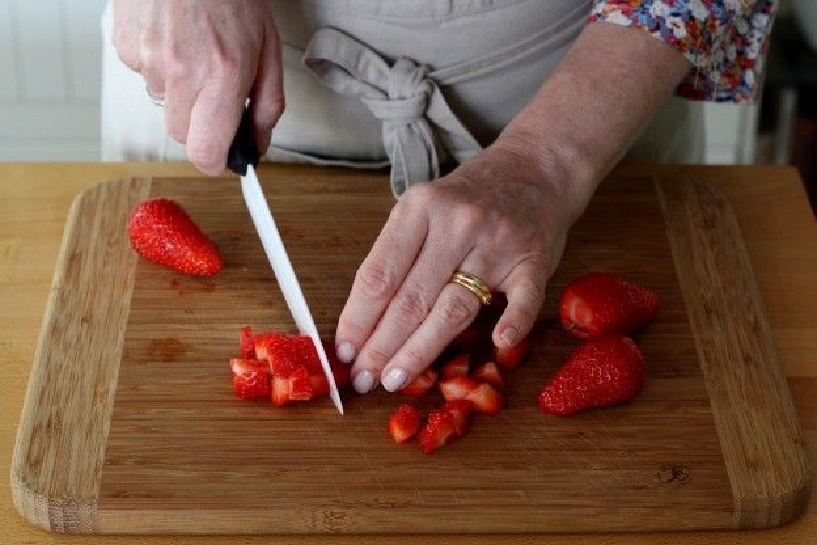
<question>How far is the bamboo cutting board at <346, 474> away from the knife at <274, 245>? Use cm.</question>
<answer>13.0 cm</answer>
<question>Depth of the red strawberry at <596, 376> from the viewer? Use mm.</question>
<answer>895 mm</answer>
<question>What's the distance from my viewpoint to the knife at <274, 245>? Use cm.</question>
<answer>93.7 cm</answer>
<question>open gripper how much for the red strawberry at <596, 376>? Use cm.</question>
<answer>2.9 cm</answer>
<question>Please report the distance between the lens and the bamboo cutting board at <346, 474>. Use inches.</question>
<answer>33.9 in</answer>
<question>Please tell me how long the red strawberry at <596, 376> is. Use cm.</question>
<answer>5.1 cm</answer>
